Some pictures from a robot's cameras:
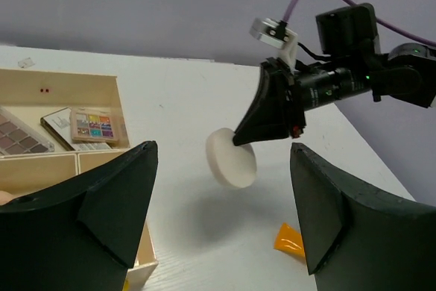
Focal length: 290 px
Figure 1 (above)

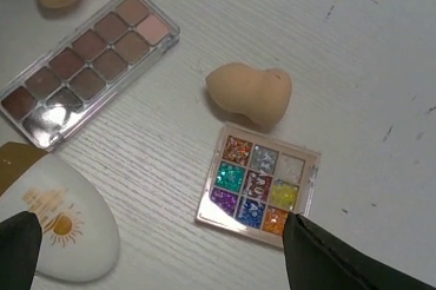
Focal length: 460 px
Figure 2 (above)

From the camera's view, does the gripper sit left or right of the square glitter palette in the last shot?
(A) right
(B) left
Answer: B
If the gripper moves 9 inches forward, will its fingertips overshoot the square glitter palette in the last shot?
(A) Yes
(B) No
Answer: A
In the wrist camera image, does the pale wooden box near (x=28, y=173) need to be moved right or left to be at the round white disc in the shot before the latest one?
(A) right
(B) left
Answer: A
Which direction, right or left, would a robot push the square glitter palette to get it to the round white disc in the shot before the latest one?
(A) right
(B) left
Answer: A
